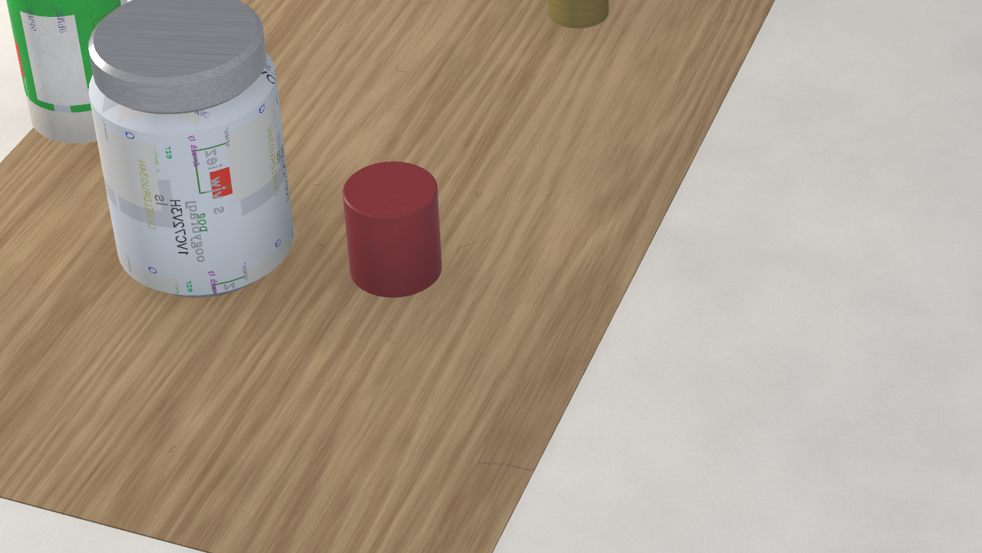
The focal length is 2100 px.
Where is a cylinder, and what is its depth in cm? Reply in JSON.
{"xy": [393, 229], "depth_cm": 74.4}
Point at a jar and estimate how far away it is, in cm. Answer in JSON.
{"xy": [190, 144], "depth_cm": 71.8}
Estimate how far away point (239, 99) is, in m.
0.72
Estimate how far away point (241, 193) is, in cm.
73.9
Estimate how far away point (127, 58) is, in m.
0.71
